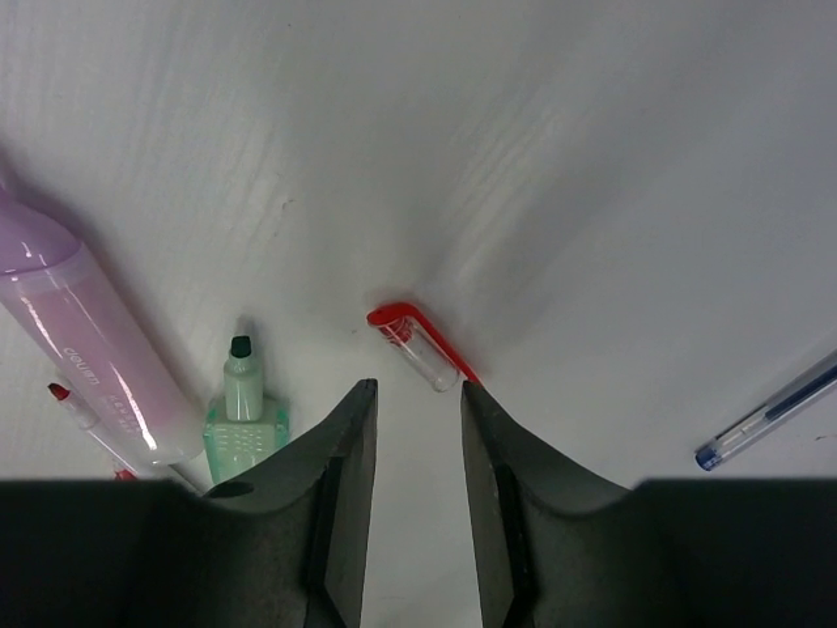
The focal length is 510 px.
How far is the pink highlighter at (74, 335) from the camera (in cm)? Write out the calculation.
Physical size ~ 2.4 cm
Edge pixels: (46, 355), (122, 302)
Apparent size = sqrt((122 - 46)**2 + (355 - 302)**2) = 93 px
Depth = focal length * physical size / apparent size = 510 * 2.4 / 93 = 13.2 cm
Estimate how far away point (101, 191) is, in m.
0.12
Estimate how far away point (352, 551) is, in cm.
9.6
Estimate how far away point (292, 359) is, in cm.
15.6
